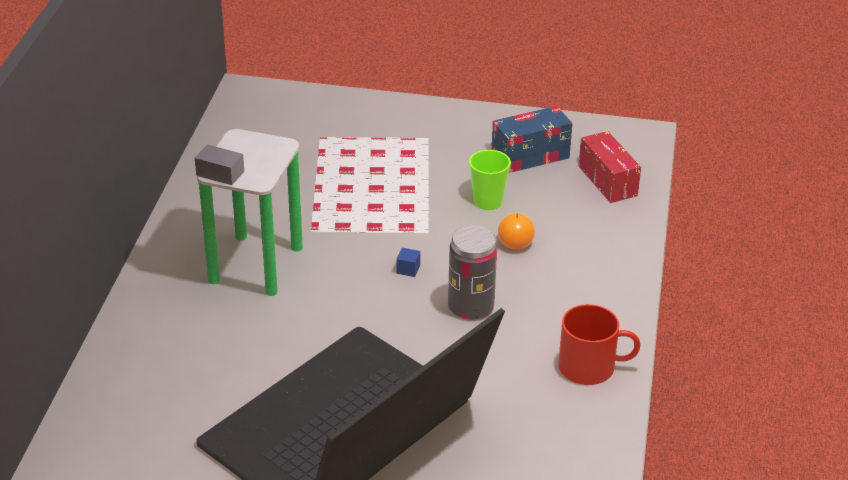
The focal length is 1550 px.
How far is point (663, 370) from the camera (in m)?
3.396
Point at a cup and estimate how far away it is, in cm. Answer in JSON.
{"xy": [489, 178], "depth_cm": 277.2}
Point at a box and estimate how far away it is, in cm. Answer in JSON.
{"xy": [609, 166], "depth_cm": 282.5}
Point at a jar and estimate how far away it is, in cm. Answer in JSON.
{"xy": [472, 272], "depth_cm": 252.2}
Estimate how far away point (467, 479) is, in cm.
231.1
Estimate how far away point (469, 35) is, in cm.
449.3
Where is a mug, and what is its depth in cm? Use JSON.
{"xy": [591, 344], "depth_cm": 241.9}
